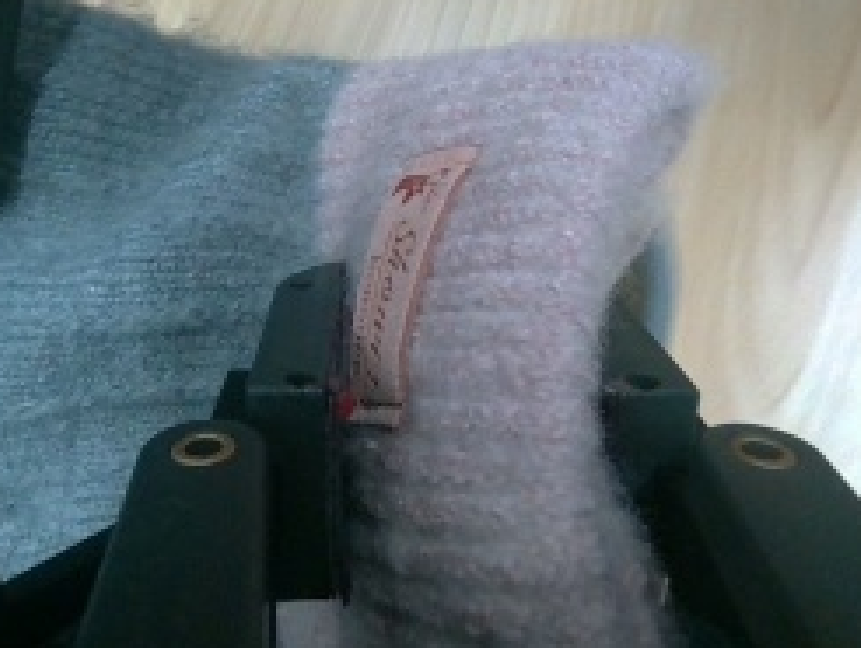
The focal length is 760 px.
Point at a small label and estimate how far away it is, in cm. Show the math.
Location: (411, 222)
Edges: (359, 423), (438, 150)
Size in pixels = √((438 - 359)² + (423 - 150)²) = 284 px
Physical size ≈ 3.7 cm
Distance = focal length × physical size / size in pixels = 760 × 3.7 / 284 = 9.9 cm
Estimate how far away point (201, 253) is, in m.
0.13
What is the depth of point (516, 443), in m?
0.08
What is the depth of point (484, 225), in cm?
8.7
